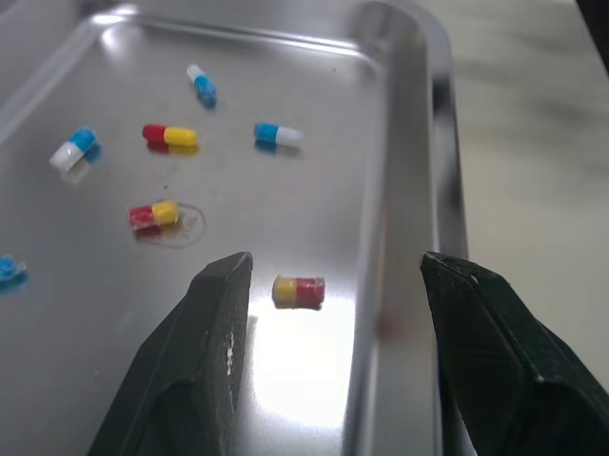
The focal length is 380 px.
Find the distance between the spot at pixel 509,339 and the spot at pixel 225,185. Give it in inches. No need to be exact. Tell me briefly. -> ~4 in
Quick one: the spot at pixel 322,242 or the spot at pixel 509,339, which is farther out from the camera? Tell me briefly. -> It's the spot at pixel 322,242.
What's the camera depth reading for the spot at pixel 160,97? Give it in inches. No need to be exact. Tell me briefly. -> That's 7 in.
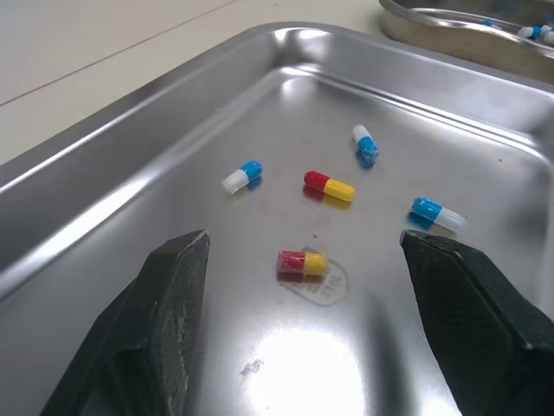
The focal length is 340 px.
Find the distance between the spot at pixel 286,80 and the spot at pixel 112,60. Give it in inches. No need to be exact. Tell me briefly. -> ~4 in
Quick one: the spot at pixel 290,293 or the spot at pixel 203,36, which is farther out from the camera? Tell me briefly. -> It's the spot at pixel 203,36.
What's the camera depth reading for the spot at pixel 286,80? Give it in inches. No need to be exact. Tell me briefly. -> That's 8 in.
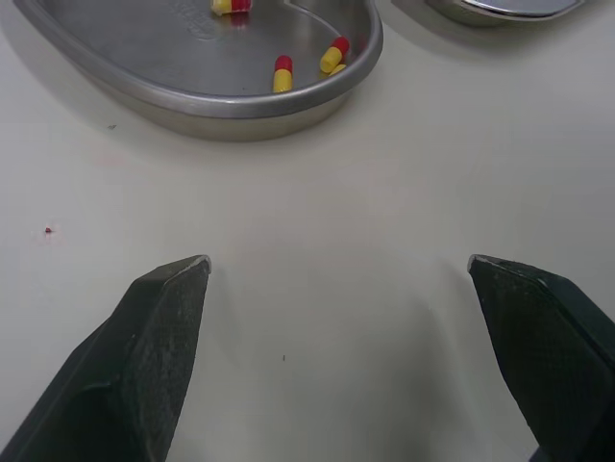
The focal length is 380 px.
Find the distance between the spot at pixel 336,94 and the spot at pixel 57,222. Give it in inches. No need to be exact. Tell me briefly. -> ~4 in
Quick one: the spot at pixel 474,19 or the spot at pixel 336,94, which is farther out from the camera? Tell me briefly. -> It's the spot at pixel 474,19.
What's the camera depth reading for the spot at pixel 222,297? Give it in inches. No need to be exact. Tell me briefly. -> That's 4 in.
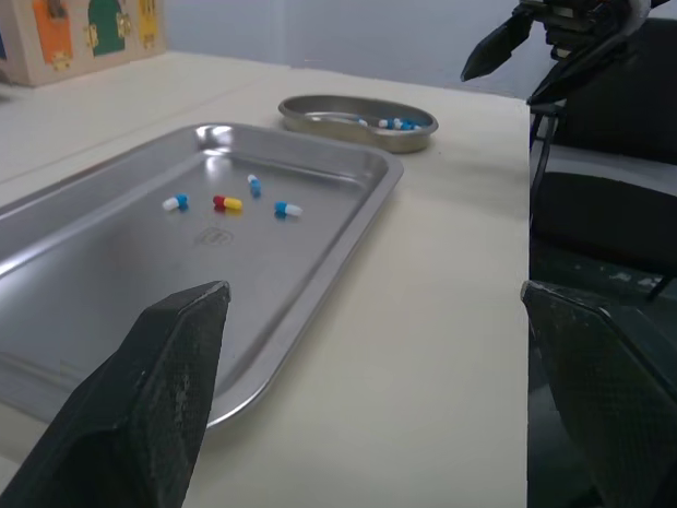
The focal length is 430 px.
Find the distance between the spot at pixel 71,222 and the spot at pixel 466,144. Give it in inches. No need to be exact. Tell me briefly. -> ~15 in
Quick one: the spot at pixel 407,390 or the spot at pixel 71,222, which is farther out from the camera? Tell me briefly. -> It's the spot at pixel 71,222.
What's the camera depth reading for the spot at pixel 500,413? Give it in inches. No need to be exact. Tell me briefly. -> That's 7 in.
